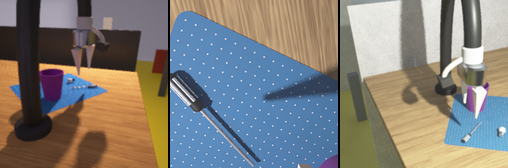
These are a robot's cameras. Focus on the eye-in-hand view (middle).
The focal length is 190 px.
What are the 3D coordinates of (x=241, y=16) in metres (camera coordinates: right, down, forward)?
(-0.011, -0.054, 0.158)

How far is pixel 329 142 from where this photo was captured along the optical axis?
0.187 m

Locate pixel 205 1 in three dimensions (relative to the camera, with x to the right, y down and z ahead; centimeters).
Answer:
(-3.8, -6.6, 15.3)

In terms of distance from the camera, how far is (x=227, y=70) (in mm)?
166

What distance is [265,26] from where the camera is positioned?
161 mm

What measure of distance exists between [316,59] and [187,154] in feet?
0.481

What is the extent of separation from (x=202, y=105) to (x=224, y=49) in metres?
0.051

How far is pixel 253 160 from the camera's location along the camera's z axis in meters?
0.187

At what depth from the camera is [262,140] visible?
0.183 m

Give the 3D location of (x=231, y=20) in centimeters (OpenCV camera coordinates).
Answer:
(-1.8, -5.2, 15.8)

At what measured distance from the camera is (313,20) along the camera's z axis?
0.531 ft

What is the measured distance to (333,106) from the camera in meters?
0.179

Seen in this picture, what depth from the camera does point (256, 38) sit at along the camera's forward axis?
0.162 meters

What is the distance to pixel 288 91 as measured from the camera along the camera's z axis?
173 mm
